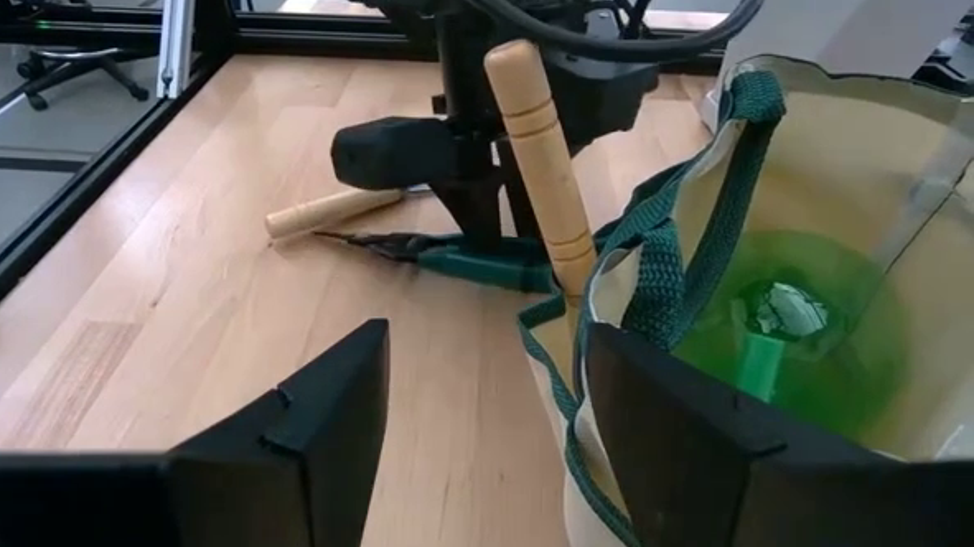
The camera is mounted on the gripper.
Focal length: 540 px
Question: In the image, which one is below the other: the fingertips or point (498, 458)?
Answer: Point (498, 458).

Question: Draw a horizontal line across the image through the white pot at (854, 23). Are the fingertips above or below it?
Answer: Below.

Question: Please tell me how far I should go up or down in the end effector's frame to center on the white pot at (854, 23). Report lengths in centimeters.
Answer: Up: 7.4 cm.

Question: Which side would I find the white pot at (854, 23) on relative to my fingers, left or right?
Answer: Right.

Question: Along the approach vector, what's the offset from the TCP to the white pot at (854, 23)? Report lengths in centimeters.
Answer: 26.6 cm.

